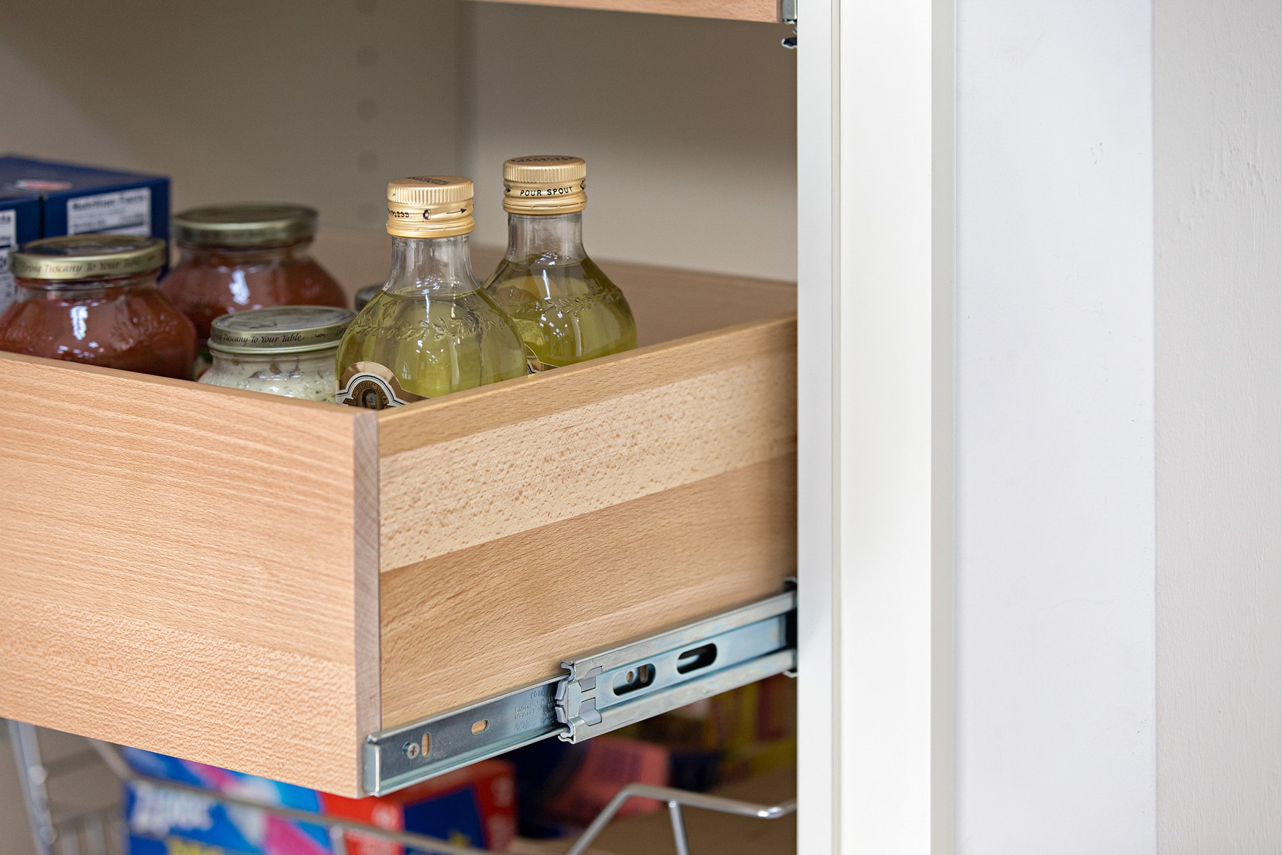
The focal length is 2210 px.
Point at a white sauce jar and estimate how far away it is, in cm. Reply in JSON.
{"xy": [278, 351], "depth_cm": 96.1}
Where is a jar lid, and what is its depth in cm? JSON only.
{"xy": [87, 257], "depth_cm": 101.1}
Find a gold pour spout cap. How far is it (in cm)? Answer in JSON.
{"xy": [429, 206], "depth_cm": 89.4}
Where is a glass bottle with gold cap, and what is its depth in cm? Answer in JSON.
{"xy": [427, 307], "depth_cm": 92.0}
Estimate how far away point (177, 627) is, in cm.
87.1
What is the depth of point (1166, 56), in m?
0.94
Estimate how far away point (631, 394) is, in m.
0.92
